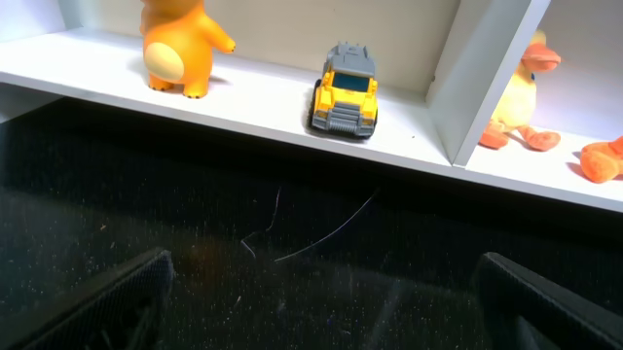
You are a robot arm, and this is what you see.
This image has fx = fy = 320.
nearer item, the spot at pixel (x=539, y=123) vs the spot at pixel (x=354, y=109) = the spot at pixel (x=354, y=109)
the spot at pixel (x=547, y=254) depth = 33.9 cm
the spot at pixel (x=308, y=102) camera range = 35.4 cm
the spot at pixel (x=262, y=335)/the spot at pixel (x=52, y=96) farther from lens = the spot at pixel (x=52, y=96)
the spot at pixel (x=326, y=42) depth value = 42.7 cm
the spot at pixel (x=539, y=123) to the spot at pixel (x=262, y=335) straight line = 40.4 cm
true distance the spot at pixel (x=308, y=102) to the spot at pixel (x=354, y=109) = 9.4 cm
